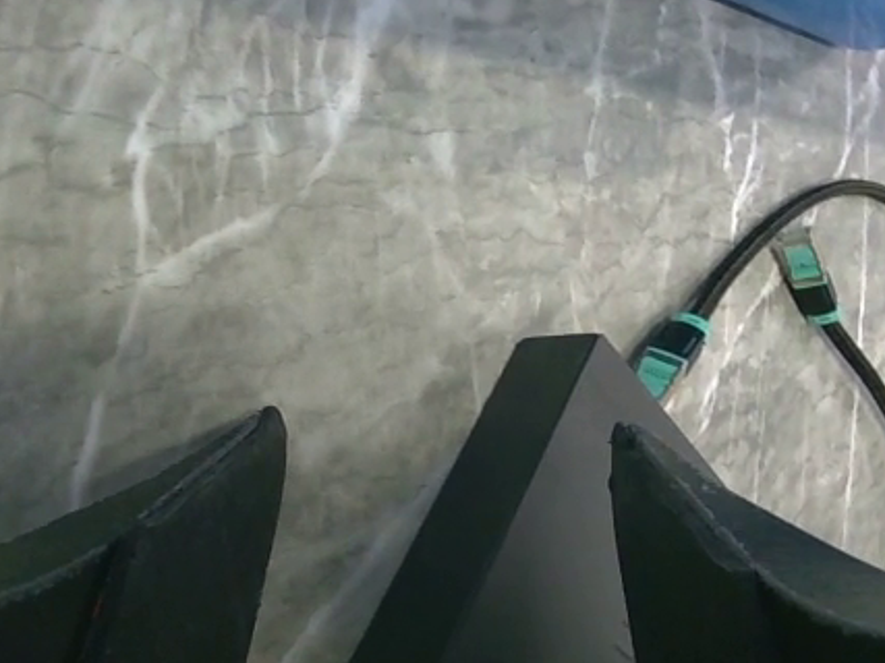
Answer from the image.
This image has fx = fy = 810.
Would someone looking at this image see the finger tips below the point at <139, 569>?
No.

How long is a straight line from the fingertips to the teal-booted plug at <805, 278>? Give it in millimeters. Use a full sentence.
The straight-line distance between the gripper tips and the teal-booted plug at <805, 278> is 200 millimeters.

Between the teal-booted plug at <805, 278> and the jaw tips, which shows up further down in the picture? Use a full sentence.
The jaw tips are further down in the picture.

